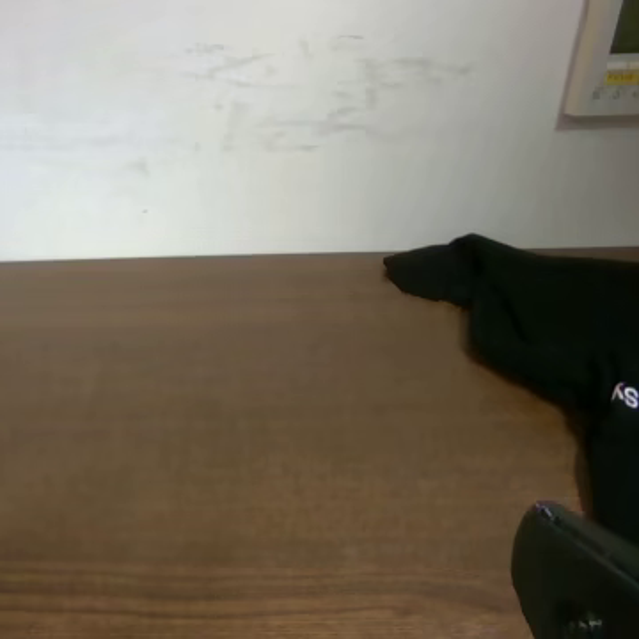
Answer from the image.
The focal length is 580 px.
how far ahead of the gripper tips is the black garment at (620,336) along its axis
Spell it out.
three hundred ten millimetres
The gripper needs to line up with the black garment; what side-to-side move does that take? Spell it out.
right by two hundred seventy-four millimetres
